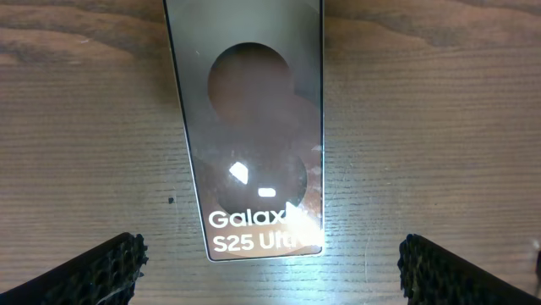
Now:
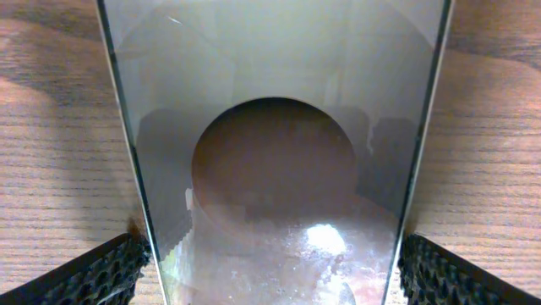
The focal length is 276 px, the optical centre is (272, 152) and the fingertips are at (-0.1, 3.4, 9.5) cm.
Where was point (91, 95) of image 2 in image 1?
[154, 52]
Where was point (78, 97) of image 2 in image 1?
[147, 54]
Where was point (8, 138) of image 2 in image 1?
[108, 79]
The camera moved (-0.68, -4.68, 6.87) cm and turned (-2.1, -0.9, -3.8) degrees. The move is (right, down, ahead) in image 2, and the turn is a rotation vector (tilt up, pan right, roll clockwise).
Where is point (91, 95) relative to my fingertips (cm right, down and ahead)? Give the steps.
Same point in image 1: (154, 52)
Lens distortion: small
Corrected for the turn = (154, 52) rotated by (2.1, 0.9, 3.8) degrees = (165, 34)
Shift in x = 165 - 91 = 74 px
Pixels from centre = 165 - 272 = -107 px
Depth = (focal length * move right - pixels from centre * move ahead) / shift = (276 * (-0.68) - (-107) * 6.87) / 74 = (-187.68 - (-735.09)) / 74 = 547.41 / 74 = 7.4 cm
Right of the camera = (x - centre x) * depth / focal length = (91 - 272) * 7.4 / 276 = -4.9 cm
Down from the camera = (y - centre y) * depth / focal length = (95 - 152) * 7.4 / 276 = -1.5 cm
From the fingertips = (right, down, depth) - fingertips = (-4.9, -1.5, 7.4) - (-0.1, 3.4, 9.5) = (-4.8, -4.9, -2.1) cm
Is that point where the fingertips would close? no
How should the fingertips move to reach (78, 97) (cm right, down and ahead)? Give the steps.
Same point in image 1: (147, 54)
Lens distortion: small
Corrected for the turn = (147, 54) rotated by (2.1, 0.9, 3.8) degrees = (158, 35)
Shift in x = 158 - 78 = 80 px
Pixels from centre = 158 - 272 = -114 px
Depth = (focal length * move right - pixels from centre * move ahead) / shift = (276 * (-0.68) - (-114) * 6.87) / 80 = (-187.68 - (-783.18)) / 80 = 595.5 / 80 = 7.4 cm
Right of the camera = (x - centre x) * depth / focal length = (78 - 272) * 7.4 / 276 = -5.2 cm
Down from the camera = (y - centre y) * depth / focal length = (97 - 152) * 7.4 / 276 = -1.5 cm
From the fingertips = (right, down, depth) - fingertips = (-5.2, -1.5, 7.4) - (-0.1, 3.4, 9.5) = (-5.1, -4.9, -2.1) cm
Is that point where the fingertips would close? no
